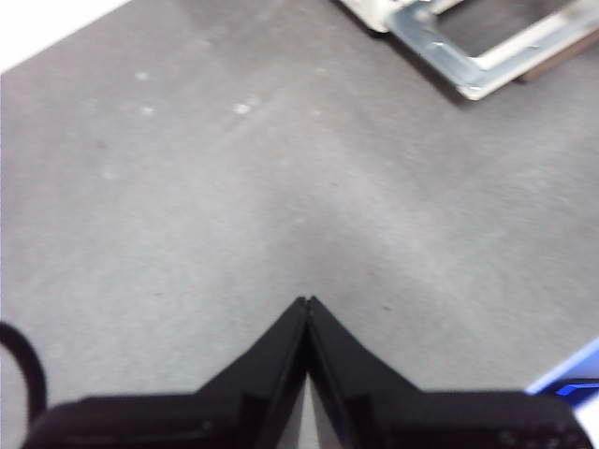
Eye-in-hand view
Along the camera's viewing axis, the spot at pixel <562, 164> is 41 cm out.
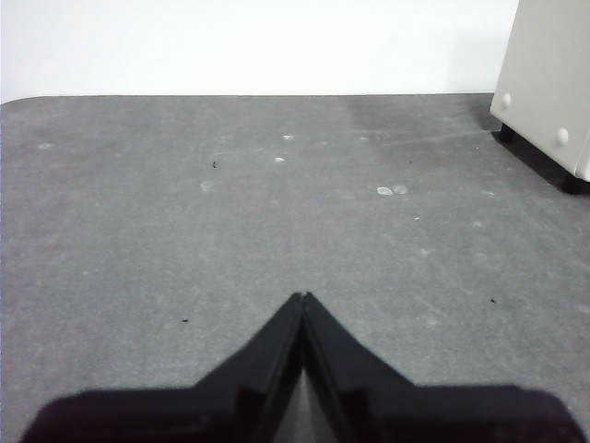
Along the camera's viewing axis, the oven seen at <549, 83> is 45 cm out.
